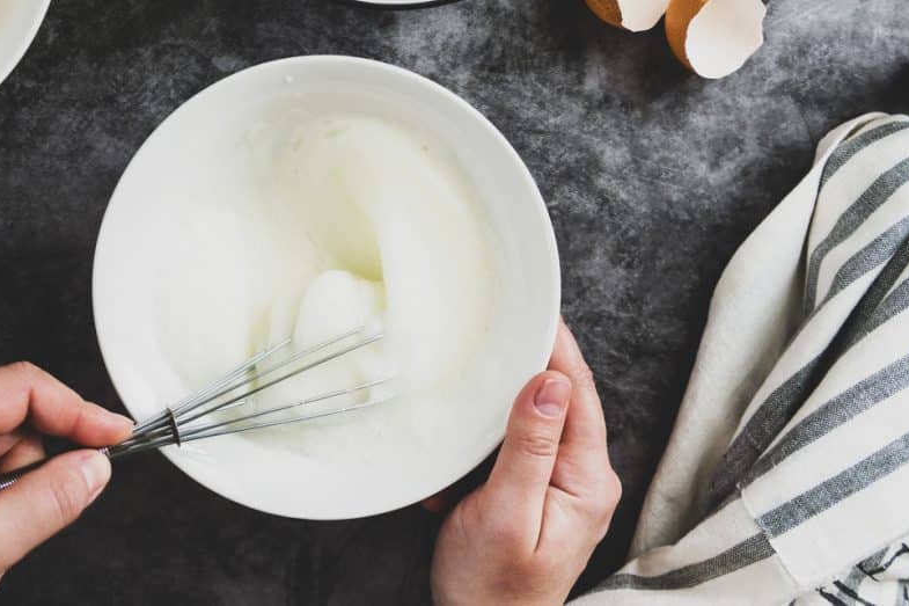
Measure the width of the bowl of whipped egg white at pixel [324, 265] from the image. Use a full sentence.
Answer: The bowl of whipped egg white at pixel [324, 265] has a width of 19.5 cm.
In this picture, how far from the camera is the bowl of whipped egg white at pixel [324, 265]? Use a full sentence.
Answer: In camera coordinates, the bowl of whipped egg white at pixel [324, 265] has a depth of 65.4 cm.
